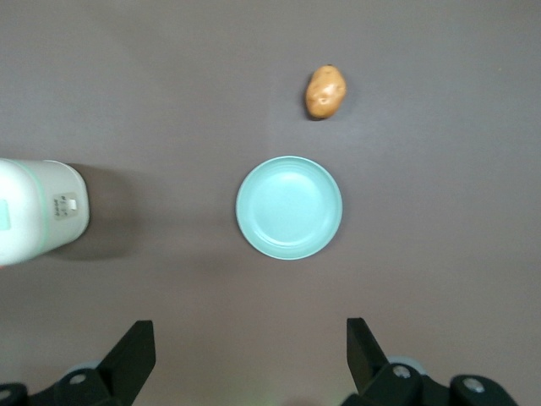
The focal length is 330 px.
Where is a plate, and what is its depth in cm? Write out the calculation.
Position in the image: (288, 198)
Edge pixels: (236, 208), (341, 208)
Apparent span = 341 - 236 = 105 px
True span ≈ 20.0 cm
Distance = focal length * true span / apparent span = 330 * 20.0 / 105 = 62.9 cm
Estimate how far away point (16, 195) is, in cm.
46.1
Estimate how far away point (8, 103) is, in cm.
61.4
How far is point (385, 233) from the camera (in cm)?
64.6
